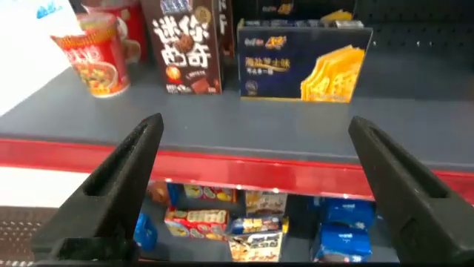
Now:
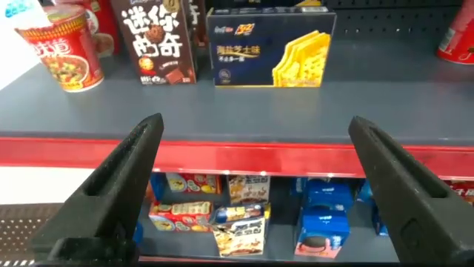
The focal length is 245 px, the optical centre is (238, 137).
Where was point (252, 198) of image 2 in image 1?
[268, 209]
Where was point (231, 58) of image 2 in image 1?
[259, 71]
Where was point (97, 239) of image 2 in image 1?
on the gripper
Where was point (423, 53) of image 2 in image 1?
[461, 70]
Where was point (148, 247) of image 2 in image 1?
[161, 252]
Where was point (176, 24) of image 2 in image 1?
[206, 34]
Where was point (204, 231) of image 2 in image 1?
[218, 239]
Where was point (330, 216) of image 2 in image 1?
[351, 235]
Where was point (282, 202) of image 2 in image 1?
[299, 216]
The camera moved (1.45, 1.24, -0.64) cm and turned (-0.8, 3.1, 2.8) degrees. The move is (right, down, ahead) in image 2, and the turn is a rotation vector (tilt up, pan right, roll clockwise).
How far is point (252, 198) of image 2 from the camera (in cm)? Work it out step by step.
Same point in image 1: (268, 209)
Lens distortion: small
With the camera's turn undone = (268, 209) rotated by (0.8, -3.1, -2.8) degrees = (258, 204)
Disparity in x = 258 - 252 = 6 px, too small to triangulate
Estimated depth ≈ 58.6 cm
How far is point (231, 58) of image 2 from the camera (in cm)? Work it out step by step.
Same point in image 1: (259, 71)
Lens distortion: small
With the camera's turn undone = (259, 71) rotated by (0.8, -3.1, -2.8) degrees = (242, 67)
Disparity in x = 242 - 231 = 11 px
Pixels from centre = 242 - 238 = 4 px
Depth = (focal length * move right - pixels from centre * move ahead) / disparity = (245 * 1.45 - 4 * (-0.64)) / 11 = (355.25 - (-2.56)) / 11 = 357.81 / 11 = 32.5 cm
